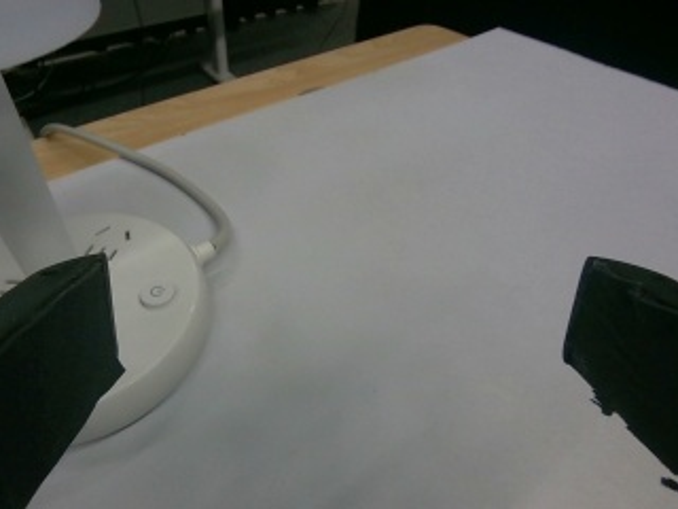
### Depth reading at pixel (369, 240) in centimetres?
27.7

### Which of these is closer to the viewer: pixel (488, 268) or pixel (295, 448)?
pixel (295, 448)

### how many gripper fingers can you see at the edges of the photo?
there are two gripper fingers in view.

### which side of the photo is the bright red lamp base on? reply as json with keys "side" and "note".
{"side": "left", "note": "the base is white, not bright red"}

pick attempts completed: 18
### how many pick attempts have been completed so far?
18 pick attempts have been completed.

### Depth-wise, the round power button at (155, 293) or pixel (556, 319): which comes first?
round power button at (155, 293)

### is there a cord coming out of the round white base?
yes, there is

